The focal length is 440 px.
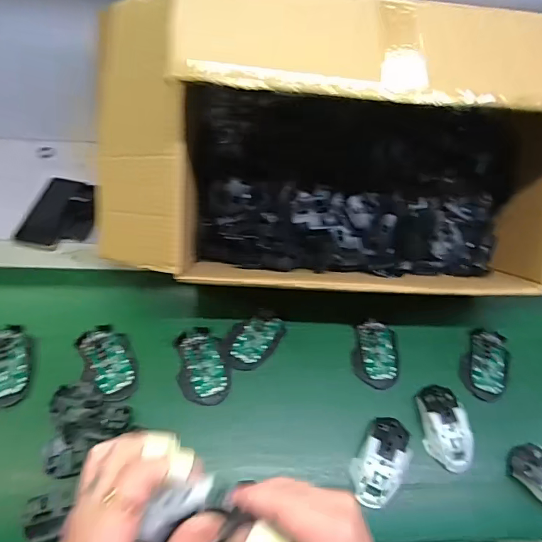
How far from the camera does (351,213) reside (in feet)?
2.084

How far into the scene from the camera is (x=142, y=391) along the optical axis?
72.6 centimetres

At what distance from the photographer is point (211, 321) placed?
748 millimetres

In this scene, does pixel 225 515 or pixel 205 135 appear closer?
pixel 225 515

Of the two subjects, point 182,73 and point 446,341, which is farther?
point 446,341

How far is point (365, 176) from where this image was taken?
0.691 m

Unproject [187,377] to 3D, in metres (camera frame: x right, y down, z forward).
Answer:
(-0.120, 0.154, 0.648)

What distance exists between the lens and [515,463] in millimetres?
601

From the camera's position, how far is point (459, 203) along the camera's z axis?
2.191 ft

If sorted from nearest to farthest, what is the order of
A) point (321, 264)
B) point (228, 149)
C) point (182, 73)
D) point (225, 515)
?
1. point (225, 515)
2. point (182, 73)
3. point (321, 264)
4. point (228, 149)

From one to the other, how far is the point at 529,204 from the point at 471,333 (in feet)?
0.700

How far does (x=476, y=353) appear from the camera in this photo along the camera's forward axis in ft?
2.225

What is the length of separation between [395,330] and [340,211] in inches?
8.36

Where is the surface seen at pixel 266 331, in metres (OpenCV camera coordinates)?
(-0.006, 0.095, 0.685)

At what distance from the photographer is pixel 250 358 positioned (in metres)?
0.666

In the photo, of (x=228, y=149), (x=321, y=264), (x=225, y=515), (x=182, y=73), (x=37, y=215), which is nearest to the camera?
(x=225, y=515)

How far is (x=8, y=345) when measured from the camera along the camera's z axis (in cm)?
65.2

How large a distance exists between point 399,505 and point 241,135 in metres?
0.618

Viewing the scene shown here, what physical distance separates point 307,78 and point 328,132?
0.991 ft

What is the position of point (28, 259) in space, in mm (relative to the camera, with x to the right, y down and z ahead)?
(-391, -19, 735)

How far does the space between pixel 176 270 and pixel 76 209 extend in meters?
0.298

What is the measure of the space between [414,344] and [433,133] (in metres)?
0.328

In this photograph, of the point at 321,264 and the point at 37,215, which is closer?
the point at 321,264
